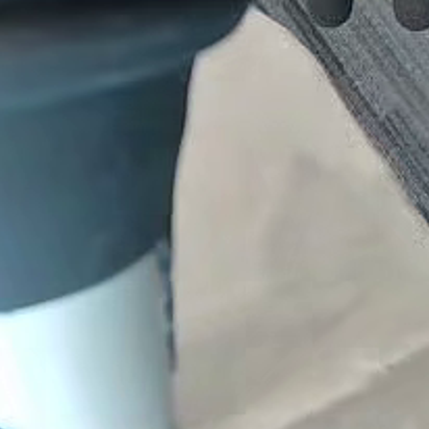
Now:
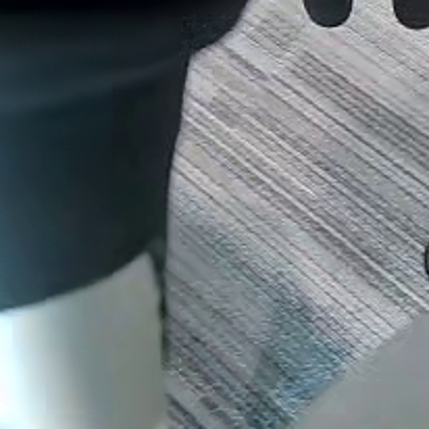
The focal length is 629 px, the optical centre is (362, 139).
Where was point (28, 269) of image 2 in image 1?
on the gripper
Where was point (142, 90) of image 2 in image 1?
on the gripper
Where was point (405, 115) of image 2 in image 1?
out of view
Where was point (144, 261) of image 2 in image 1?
on the gripper
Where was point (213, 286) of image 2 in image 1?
out of view
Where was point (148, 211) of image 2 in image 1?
on the gripper
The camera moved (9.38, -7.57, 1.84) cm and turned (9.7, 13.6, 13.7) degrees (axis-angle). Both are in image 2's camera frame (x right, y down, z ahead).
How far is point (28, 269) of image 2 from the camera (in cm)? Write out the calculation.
Match in image 1: it moves with the camera, so can't triangulate
Depth ≈ 6.2 cm
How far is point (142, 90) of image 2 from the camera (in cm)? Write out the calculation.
Match in image 1: it moves with the camera, so can't triangulate
Depth ≈ 6.2 cm
